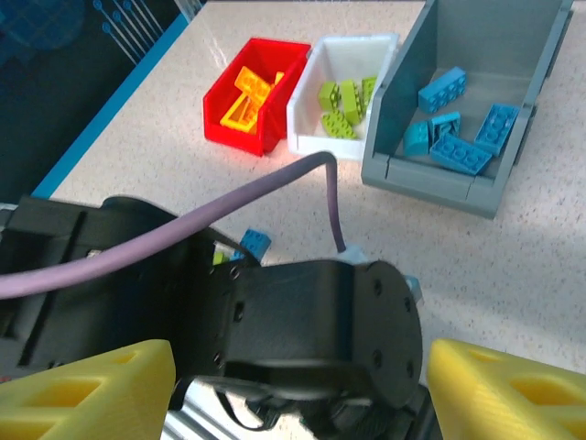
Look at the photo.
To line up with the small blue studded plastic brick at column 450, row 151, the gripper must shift right.
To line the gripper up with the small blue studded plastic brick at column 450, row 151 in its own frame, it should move 7.4 in to the right and 1.6 in down.
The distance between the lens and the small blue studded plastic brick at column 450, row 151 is 17.1 in.
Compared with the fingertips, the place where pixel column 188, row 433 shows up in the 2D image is lower.
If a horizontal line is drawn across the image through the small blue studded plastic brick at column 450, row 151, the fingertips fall below it.
